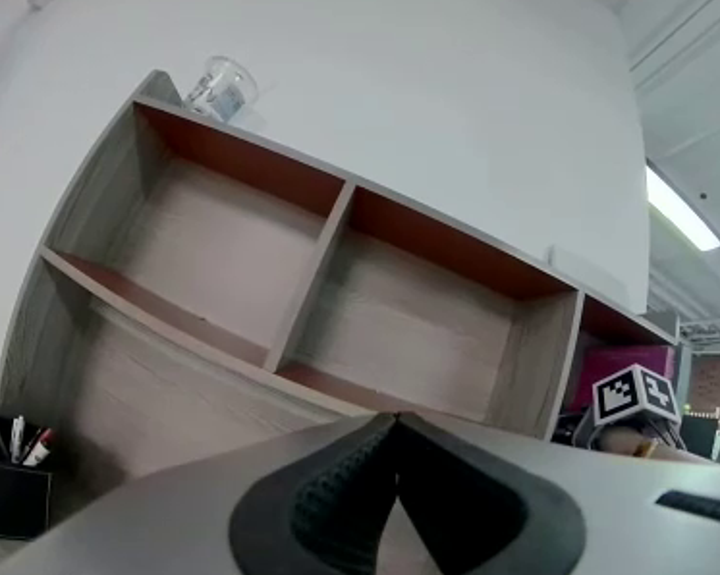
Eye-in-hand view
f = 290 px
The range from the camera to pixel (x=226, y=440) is 13.9 in.
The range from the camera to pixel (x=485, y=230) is 17.3 in.
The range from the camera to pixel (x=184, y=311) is 14.3 in.
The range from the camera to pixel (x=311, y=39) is 18.3 in.
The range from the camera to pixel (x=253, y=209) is 15.9 in.
